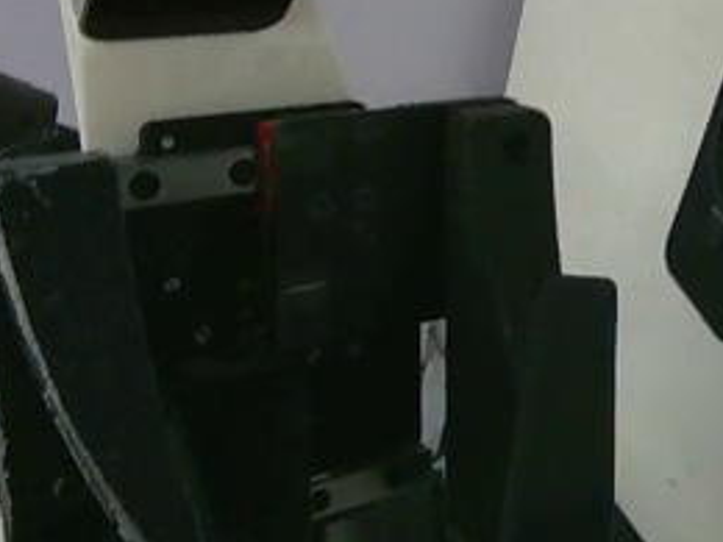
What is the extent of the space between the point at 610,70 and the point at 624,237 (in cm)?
8.4

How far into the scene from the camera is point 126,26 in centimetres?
21.2

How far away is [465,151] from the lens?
0.671ft

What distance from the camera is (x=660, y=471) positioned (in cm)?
51.2

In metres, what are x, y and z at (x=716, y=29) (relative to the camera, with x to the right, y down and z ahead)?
(0.146, -0.099, 0.432)

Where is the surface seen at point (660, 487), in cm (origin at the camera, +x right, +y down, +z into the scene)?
(14.0, 10.1, 51.3)

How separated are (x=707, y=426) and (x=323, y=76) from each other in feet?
0.983

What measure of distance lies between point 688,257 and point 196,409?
0.293 meters

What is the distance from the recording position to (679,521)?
49.7 centimetres

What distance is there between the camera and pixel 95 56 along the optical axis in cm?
21.4

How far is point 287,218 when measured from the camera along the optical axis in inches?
8.34

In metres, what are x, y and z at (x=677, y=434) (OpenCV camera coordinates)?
(0.143, 0.075, 0.494)

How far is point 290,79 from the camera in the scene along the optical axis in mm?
230

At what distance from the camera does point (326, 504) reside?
0.754ft

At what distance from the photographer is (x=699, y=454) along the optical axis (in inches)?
18.70
